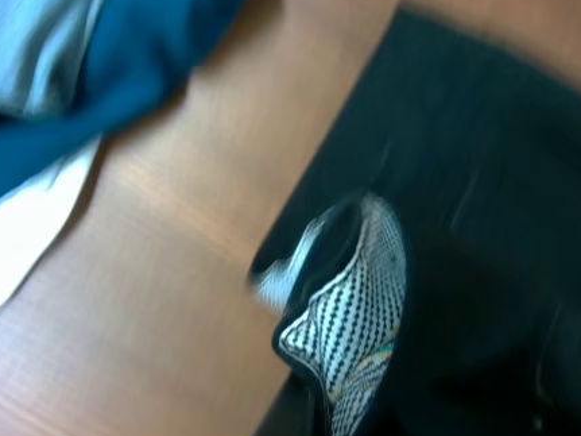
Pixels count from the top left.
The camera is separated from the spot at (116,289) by 25.9 centimetres.
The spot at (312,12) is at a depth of 25.8 centimetres.
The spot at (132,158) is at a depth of 25.7 centimetres.
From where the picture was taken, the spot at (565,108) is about 26.2 centimetres away.
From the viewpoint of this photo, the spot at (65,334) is 25.9 centimetres away.
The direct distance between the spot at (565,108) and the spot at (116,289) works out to 29.5 centimetres.
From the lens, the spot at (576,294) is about 24.0 centimetres away.
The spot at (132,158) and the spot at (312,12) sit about 13.3 centimetres from each other.
